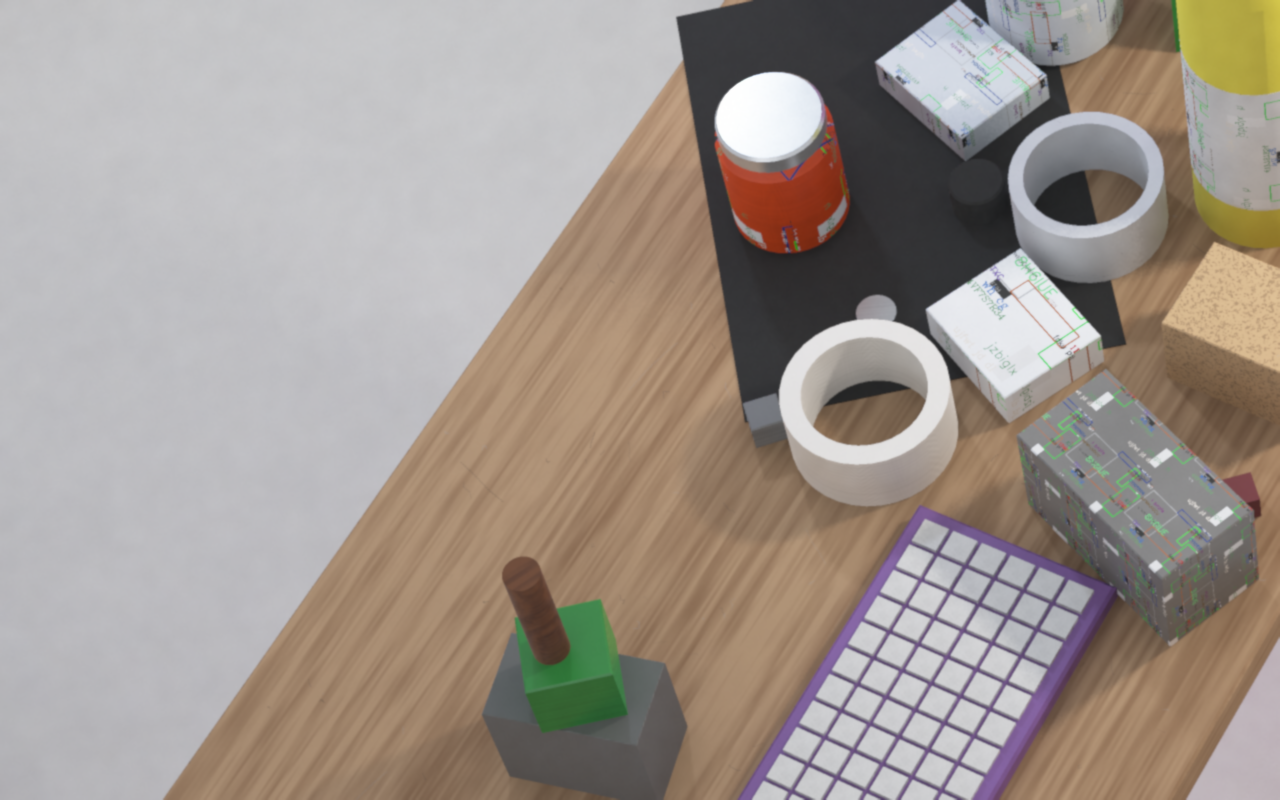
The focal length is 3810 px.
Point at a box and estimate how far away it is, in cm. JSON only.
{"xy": [1015, 335], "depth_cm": 227.3}
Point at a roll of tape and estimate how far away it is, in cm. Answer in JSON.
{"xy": [853, 365], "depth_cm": 229.2}
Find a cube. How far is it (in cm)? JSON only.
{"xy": [578, 675], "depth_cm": 208.7}
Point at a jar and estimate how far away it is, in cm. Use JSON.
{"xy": [781, 163], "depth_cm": 228.9}
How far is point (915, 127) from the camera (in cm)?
240.4
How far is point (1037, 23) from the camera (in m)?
2.37
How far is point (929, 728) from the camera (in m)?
2.16
